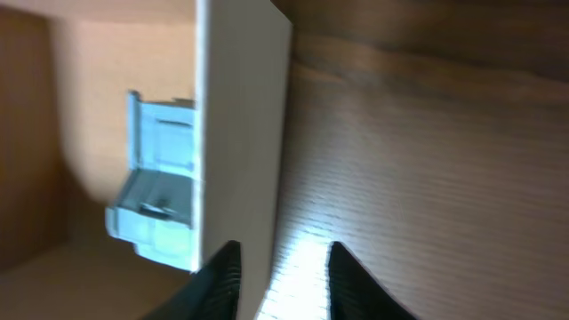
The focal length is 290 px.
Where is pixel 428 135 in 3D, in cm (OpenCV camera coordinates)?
(8.3, -1.3, 16.2)

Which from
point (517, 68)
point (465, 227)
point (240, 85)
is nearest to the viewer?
point (240, 85)

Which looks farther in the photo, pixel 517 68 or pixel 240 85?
pixel 517 68

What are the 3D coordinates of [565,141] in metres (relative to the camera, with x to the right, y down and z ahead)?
(0.146, -0.009, 0.147)

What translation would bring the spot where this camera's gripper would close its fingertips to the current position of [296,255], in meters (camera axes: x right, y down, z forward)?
(0.010, 0.032, 0.104)

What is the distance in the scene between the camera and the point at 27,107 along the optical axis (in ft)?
0.644

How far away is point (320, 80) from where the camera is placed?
171mm

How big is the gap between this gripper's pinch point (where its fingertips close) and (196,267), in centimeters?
2.8

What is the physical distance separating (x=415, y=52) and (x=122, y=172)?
216 millimetres

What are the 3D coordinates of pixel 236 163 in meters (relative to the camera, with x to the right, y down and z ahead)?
(-0.018, 0.002, 0.115)

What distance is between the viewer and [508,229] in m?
0.162

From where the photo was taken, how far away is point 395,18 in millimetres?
154

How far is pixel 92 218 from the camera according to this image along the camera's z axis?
0.236m

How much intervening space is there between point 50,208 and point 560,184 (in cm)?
33.8

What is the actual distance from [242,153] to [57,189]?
0.197 meters

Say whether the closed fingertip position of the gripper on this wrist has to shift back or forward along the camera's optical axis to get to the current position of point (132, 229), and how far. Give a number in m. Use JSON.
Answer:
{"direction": "forward", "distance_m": 0.030}

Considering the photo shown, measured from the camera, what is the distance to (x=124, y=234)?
0.415 ft

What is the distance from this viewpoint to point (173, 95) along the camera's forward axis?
0.195 metres

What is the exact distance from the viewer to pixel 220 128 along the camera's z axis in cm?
9.7

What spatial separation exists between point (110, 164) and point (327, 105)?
17.0cm

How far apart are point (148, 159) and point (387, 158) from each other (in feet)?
0.424

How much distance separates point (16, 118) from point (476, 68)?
28.3 cm

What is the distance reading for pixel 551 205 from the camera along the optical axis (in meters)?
0.154

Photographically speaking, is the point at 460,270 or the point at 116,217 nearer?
the point at 116,217

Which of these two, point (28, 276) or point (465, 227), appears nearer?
point (465, 227)

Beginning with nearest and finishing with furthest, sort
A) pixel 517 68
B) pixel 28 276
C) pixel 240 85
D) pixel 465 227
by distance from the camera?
pixel 240 85 < pixel 517 68 < pixel 465 227 < pixel 28 276

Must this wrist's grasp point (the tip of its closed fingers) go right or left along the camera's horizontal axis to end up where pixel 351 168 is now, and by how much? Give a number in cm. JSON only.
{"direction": "right", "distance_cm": 4.3}
